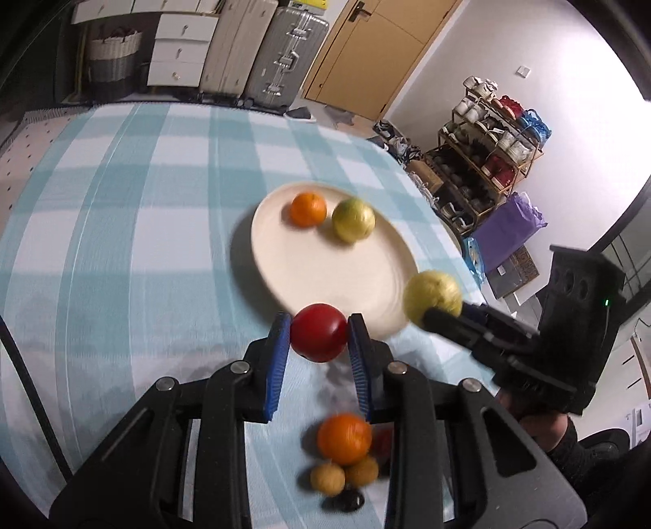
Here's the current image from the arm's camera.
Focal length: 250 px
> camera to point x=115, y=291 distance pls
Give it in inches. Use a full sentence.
From where the picture was taken, point x=115, y=291 is about 6.0 in away.
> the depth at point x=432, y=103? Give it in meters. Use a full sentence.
The range from the camera to point x=432, y=103 is 1.815 m.
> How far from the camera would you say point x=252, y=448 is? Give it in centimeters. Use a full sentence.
Point x=252, y=448 has a depth from the camera of 13.4 cm.
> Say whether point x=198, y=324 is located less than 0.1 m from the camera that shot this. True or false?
false
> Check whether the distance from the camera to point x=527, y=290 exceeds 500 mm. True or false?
true
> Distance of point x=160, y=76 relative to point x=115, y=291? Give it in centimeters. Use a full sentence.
The distance separating point x=115, y=291 and point x=160, y=76 is roughly 156.4 cm.
